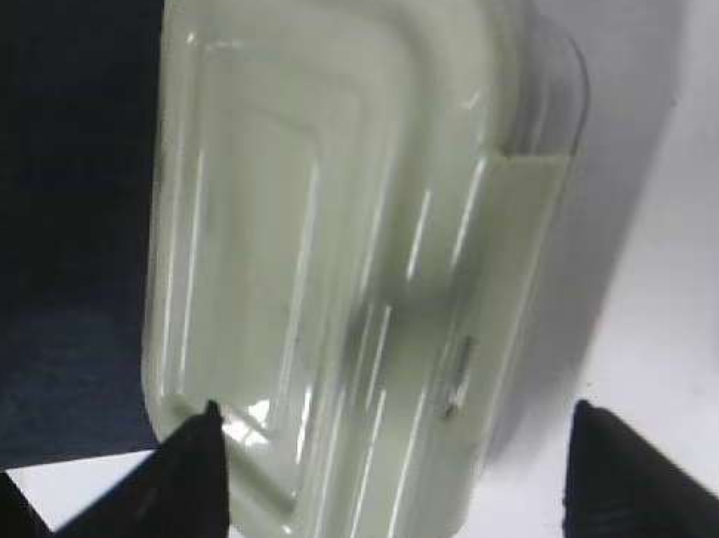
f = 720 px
How far forward of the tool tip is the box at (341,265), along the tool axis in centimeters? Reply in plain English. Approximately 3.2 cm.
left/right + up/down from the gripper's centerline to the box
(Unit: centimeters) Reply in plain English. Approximately 1.0 cm left and 2.0 cm up.
